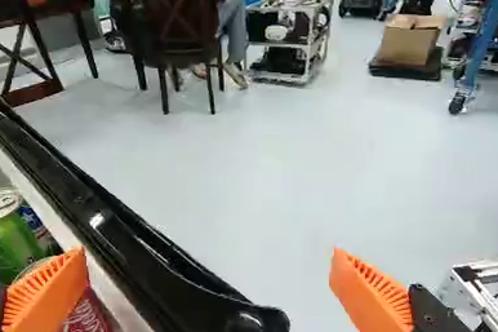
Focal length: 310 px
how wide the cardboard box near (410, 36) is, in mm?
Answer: 386
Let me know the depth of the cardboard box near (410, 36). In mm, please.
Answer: 2412
